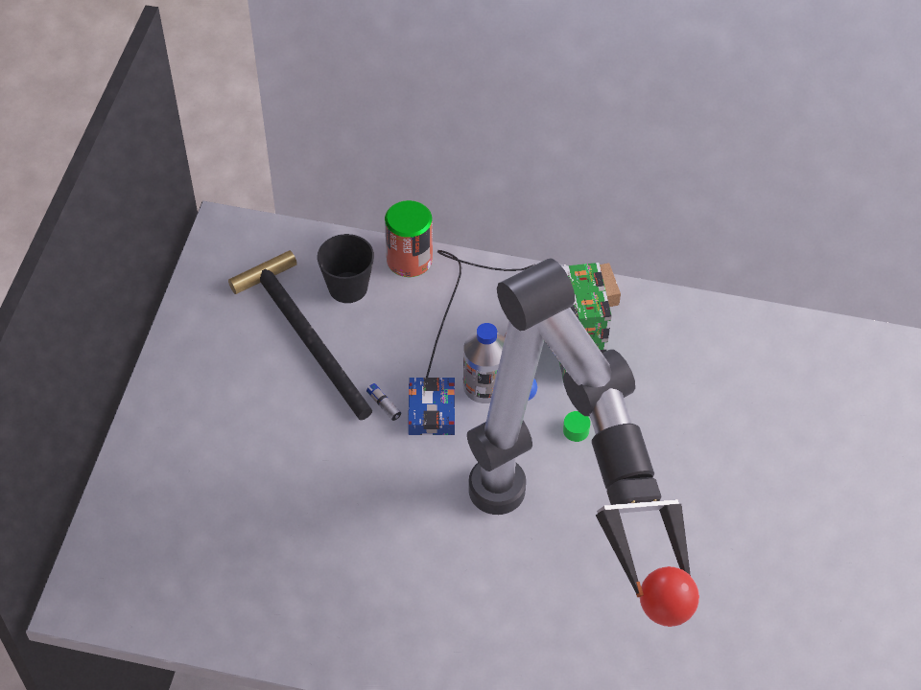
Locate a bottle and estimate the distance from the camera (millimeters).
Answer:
(482, 362), 2396 millimeters

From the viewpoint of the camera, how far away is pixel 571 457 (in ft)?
7.951

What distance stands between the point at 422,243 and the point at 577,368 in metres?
0.607

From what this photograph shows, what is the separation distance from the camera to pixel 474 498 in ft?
7.736

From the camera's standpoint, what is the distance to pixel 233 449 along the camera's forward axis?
242.6 cm

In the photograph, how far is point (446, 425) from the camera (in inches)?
95.37

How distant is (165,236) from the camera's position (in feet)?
8.543

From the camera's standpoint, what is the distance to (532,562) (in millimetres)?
2323

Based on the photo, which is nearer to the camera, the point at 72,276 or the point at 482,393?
the point at 72,276

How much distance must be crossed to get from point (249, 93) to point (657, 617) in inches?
95.55

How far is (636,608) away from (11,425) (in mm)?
884

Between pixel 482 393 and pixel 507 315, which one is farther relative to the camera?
pixel 482 393

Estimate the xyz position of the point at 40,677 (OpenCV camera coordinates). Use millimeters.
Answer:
(-617, 489, 2403)

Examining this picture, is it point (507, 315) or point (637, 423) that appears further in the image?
point (637, 423)

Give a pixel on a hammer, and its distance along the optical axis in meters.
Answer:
(300,325), 2.529 meters

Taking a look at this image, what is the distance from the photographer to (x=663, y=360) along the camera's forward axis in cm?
252.6

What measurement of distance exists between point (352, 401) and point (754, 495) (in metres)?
0.610

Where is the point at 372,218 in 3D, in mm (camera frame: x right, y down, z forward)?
(-172, -247, 3197)

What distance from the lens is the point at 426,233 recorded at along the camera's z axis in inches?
100.05
